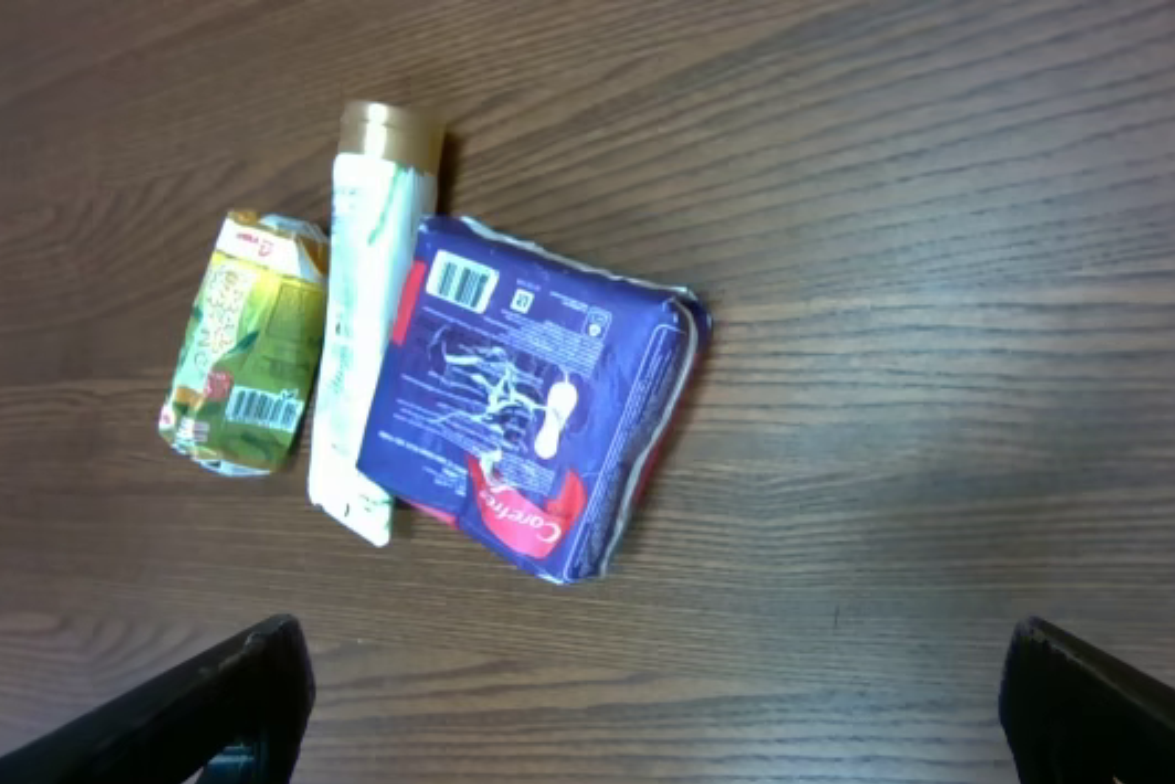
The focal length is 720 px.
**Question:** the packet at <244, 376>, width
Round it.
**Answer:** about 7 cm

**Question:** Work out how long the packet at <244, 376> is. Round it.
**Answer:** about 14 cm

